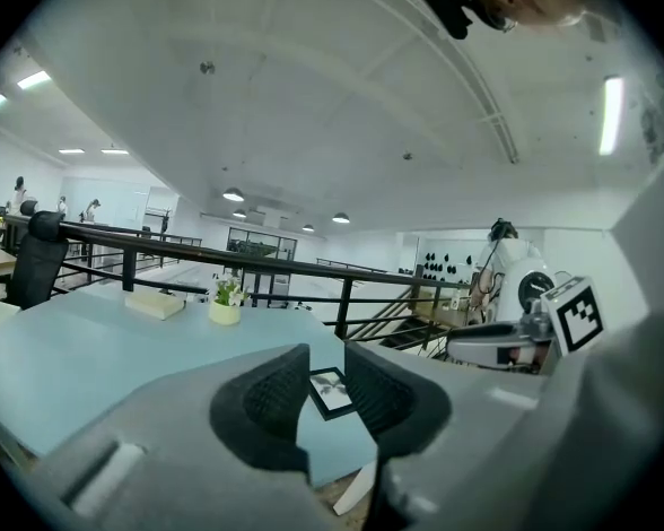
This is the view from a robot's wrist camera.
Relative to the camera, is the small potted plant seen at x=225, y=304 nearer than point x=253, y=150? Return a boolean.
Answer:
true
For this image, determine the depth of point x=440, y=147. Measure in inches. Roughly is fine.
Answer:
~104 in
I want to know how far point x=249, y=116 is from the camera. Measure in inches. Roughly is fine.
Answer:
~92 in
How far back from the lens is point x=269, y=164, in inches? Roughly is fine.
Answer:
~154 in
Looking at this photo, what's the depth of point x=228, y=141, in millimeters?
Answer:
~2890 mm
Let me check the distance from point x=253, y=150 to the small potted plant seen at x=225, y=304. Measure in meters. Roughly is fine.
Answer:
~4.20 m
